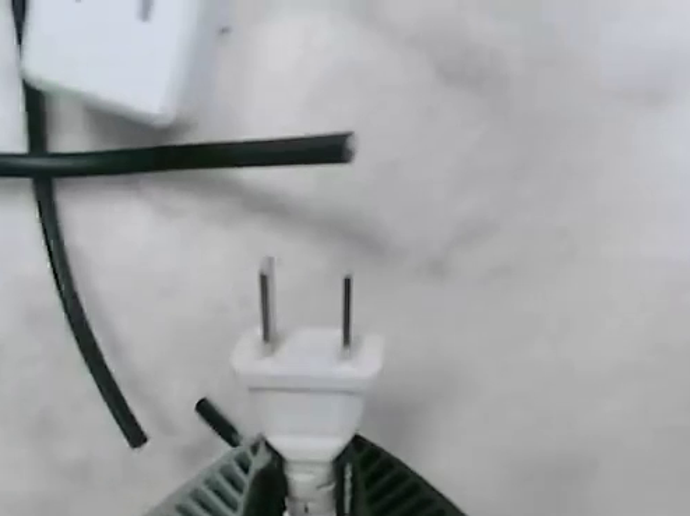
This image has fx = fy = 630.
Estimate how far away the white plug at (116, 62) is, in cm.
11.9
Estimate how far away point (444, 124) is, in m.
0.133
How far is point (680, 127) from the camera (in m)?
0.130
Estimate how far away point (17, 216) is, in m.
0.147
